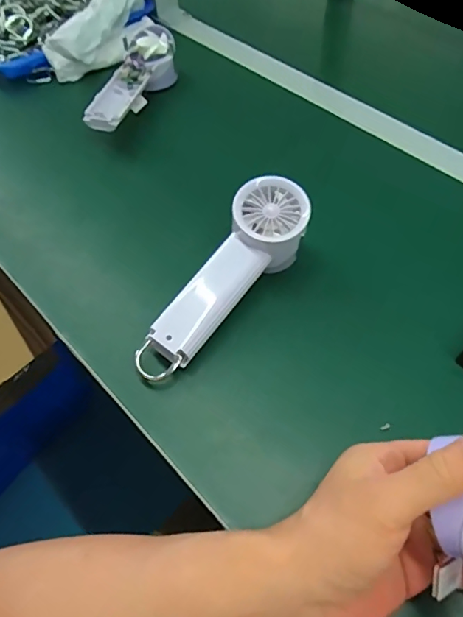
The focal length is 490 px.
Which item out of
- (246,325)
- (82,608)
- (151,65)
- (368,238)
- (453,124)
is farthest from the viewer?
(453,124)

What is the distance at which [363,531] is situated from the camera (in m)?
0.242

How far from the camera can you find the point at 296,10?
106.9cm

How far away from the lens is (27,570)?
28.9 centimetres

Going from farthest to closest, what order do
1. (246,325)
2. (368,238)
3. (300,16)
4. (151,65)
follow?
1. (300,16)
2. (151,65)
3. (368,238)
4. (246,325)

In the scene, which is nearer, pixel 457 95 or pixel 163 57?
pixel 163 57

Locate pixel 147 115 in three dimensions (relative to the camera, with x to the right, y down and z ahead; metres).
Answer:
(-0.103, -0.238, 0.598)

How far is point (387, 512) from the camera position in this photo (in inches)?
9.47

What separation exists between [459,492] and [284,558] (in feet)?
0.310

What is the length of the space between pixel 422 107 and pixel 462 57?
0.131 m

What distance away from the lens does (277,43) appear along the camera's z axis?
1079 millimetres

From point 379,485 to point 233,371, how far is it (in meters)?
0.163

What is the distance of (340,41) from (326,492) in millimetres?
1048

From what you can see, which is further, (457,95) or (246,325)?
(457,95)

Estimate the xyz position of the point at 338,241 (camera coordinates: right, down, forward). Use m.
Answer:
(0.102, -0.065, 0.466)

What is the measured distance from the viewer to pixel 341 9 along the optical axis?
1005 millimetres

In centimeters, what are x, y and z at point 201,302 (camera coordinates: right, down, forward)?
(-2.4, -0.5, 39.2)

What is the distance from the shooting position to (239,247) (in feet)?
1.316

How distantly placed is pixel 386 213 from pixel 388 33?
30.35 inches

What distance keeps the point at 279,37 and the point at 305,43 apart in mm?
61

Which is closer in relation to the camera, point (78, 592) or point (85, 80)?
point (78, 592)

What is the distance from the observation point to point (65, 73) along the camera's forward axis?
62.4 centimetres

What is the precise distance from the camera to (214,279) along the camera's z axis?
398 millimetres
